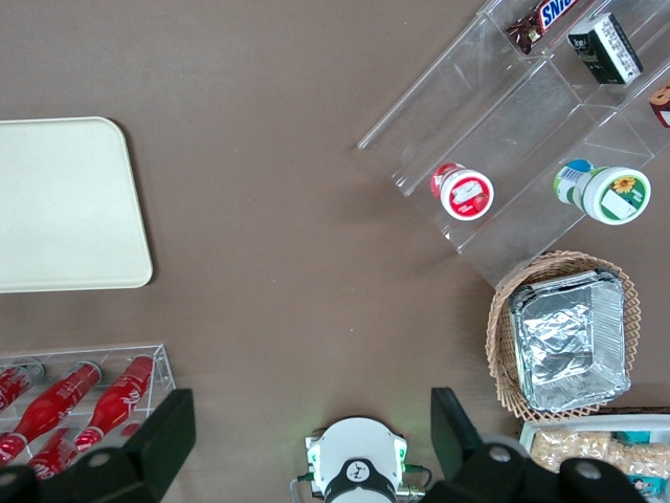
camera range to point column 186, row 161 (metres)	0.595
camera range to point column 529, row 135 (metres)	0.587
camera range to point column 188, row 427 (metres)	0.139
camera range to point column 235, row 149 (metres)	0.590
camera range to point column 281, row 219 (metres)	0.624
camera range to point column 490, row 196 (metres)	0.425
